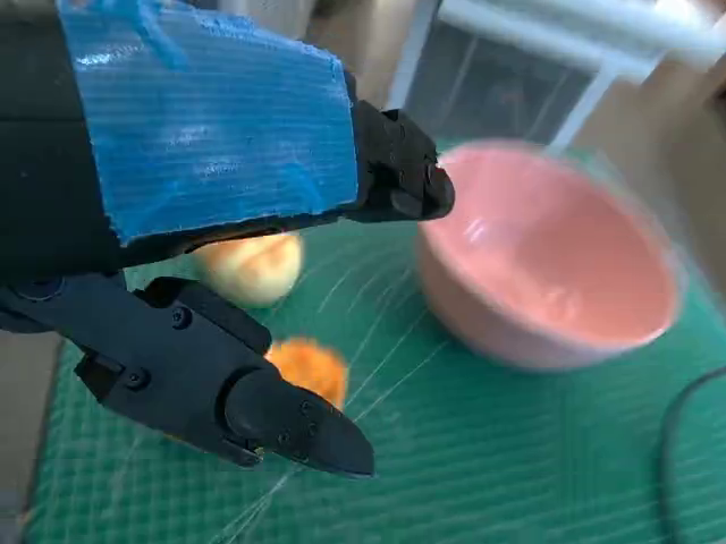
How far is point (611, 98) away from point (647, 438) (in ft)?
8.853

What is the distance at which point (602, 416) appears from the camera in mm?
344

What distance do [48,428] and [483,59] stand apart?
143.8 centimetres

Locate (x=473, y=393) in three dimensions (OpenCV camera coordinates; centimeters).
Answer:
(8.3, 8.9, 33.1)

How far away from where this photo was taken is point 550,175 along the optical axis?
15.37 inches

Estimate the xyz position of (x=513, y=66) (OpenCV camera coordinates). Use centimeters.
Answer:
(46.2, -63.7, 134.7)

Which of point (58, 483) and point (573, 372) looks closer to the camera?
point (58, 483)

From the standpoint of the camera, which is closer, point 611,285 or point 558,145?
point 611,285

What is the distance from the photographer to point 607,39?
100.6 cm

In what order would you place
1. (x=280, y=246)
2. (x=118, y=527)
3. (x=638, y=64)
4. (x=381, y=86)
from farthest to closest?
(x=381, y=86) → (x=638, y=64) → (x=280, y=246) → (x=118, y=527)

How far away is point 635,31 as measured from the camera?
969 millimetres

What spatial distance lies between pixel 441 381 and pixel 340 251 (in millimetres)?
141

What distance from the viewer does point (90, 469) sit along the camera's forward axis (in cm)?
24.3

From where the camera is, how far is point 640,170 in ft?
6.715

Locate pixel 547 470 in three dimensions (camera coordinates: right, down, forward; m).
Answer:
(0.128, 0.136, 0.305)

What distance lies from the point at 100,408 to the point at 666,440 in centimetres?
40.4

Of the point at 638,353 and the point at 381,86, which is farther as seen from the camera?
the point at 381,86

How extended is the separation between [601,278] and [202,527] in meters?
0.339

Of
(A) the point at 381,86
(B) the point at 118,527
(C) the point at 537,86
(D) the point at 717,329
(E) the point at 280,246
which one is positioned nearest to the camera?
(B) the point at 118,527

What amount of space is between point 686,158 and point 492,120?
4.559 feet

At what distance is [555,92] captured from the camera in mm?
1380

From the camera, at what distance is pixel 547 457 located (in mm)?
311

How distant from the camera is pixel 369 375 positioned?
321 mm
